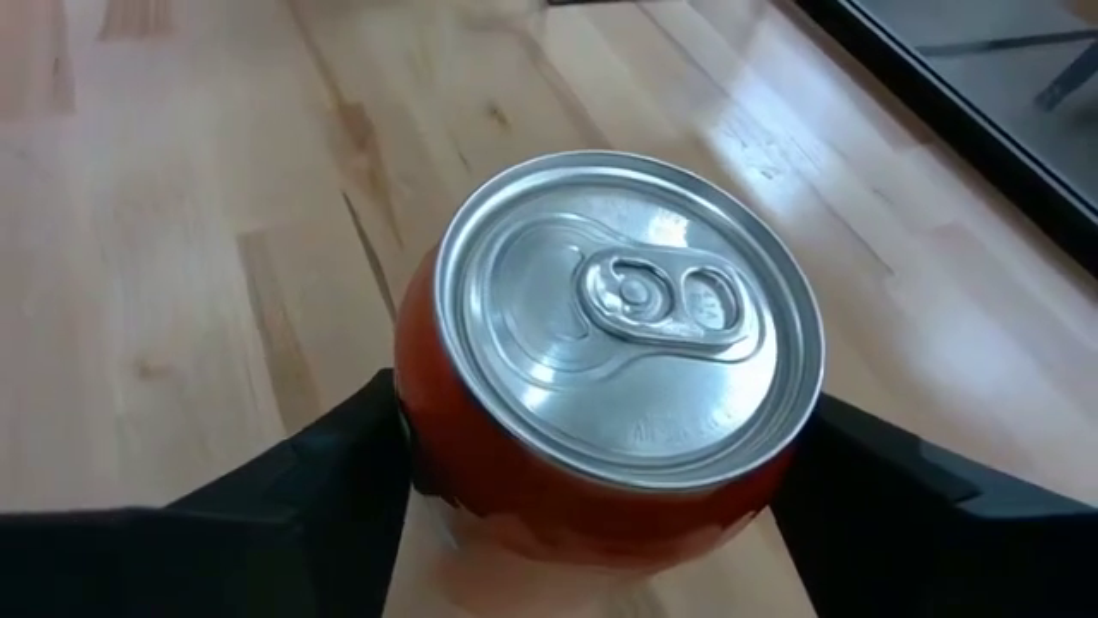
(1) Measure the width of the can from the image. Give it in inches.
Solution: 2.3
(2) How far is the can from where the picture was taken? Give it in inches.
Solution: 3.0
